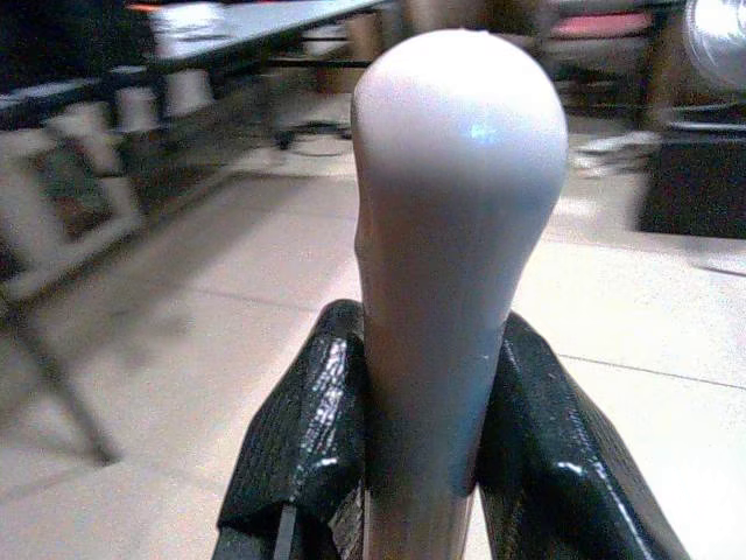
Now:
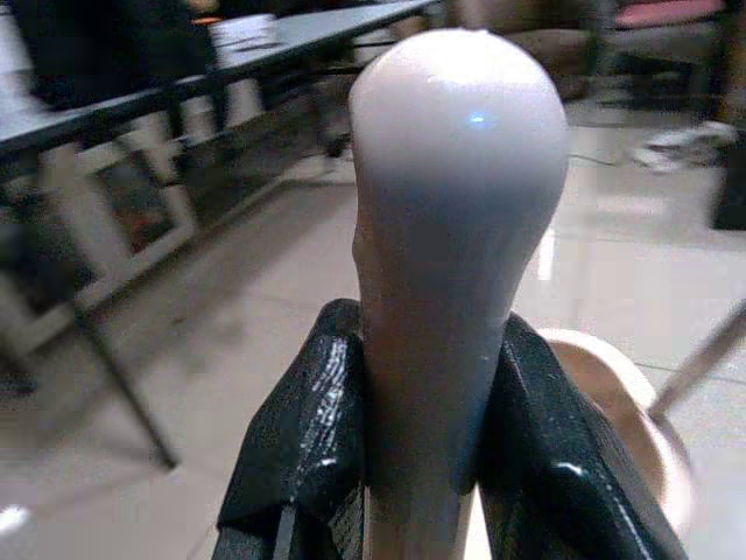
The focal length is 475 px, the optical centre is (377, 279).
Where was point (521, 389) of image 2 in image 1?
on the gripper
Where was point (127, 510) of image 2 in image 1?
[60, 509]
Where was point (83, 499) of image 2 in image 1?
[10, 500]
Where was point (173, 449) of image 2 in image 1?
[109, 445]
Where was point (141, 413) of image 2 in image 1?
[76, 409]
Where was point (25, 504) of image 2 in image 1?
out of view
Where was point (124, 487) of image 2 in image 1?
[56, 485]
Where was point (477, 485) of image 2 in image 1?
on the gripper
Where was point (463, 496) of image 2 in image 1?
on the gripper
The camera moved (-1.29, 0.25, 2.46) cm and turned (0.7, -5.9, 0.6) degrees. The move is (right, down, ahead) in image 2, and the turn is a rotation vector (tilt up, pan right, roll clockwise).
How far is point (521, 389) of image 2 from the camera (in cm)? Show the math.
Match in image 1: it moves with the camera, so can't triangulate
Depth ≈ 6.5 cm
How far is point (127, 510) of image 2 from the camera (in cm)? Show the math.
Match in image 1: (60, 509)
Lens distortion: small
Corrected for the turn = (60, 509) rotated by (-0.7, 5.9, -0.6) degrees = (127, 505)
Disparity in y = 505 - 510 = -5 px, too small to triangulate
Depth ≈ 83.9 cm
